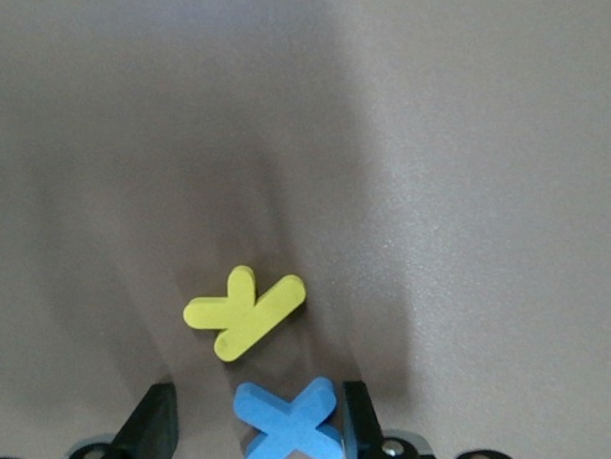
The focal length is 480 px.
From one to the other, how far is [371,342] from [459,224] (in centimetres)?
4.4

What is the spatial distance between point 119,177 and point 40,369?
64mm

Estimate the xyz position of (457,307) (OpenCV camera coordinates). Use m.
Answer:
(0.046, 0.024, 0.147)

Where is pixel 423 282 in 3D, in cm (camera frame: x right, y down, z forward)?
(3.6, 1.6, 14.6)

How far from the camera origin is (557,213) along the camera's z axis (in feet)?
0.478

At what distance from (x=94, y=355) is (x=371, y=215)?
0.309ft

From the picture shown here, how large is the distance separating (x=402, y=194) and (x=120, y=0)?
9.9 centimetres

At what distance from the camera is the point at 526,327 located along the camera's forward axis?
149mm

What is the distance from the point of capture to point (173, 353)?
0.145 metres

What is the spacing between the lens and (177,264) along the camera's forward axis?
0.142m

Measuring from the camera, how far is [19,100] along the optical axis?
13.5cm

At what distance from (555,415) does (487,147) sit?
87 millimetres

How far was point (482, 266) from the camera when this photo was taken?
14.6 cm

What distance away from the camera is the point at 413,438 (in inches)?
5.86

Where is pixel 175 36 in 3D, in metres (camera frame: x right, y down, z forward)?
(-0.037, -0.055, 0.135)

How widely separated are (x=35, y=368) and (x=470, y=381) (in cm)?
13.4

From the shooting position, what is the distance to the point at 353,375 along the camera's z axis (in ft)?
0.485

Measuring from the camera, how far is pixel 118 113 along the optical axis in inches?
5.39
